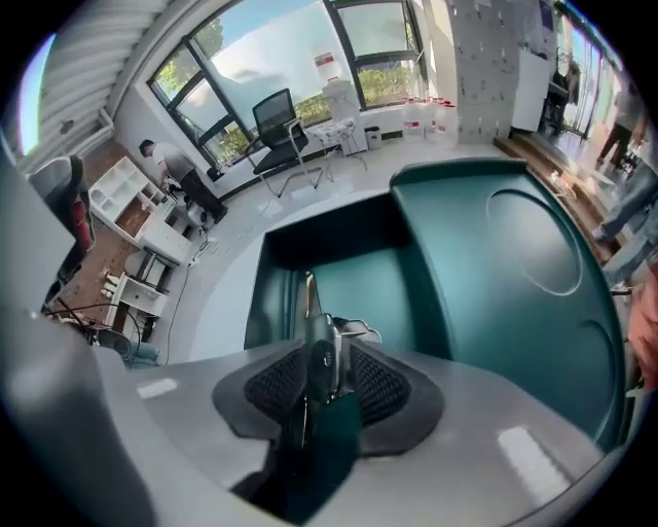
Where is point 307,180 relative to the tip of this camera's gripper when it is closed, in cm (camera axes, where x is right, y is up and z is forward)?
(-25.1, 98.9, 152.1)

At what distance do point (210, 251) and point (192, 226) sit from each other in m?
1.256

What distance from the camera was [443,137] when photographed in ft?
3.756

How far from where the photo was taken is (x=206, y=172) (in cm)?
190.1

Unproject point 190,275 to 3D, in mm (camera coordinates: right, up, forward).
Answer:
(-1722, -153, 1518)

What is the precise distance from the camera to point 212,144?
1.727 meters

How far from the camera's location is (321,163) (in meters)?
1.746

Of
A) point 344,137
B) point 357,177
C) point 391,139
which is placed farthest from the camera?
point 391,139

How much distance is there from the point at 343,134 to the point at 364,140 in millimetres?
548

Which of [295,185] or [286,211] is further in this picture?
[295,185]

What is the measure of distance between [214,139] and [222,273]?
2.186 m

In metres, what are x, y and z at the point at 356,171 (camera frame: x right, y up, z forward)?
(0.262, 0.936, 1.435)

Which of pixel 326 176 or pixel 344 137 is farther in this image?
pixel 326 176

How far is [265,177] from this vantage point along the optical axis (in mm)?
2079

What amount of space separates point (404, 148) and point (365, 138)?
0.460 metres

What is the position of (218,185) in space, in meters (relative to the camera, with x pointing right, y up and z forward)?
(-1.866, 1.285, 2.086)

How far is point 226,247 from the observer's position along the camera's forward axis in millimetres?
1500

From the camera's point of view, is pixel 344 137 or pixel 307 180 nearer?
pixel 344 137

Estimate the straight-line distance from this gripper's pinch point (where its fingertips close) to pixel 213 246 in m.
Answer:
2.103

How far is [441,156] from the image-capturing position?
1.191 meters

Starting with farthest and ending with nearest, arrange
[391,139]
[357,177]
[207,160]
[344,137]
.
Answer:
[207,160]
[391,139]
[357,177]
[344,137]

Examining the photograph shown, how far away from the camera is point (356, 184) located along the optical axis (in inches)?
52.04

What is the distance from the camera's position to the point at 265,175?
6.763 feet

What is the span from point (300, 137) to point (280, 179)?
75.8cm

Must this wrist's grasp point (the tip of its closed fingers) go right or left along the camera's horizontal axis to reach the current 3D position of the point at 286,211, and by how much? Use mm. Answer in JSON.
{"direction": "left", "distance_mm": 428}

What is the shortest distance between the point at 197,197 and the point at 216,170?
74.6 cm
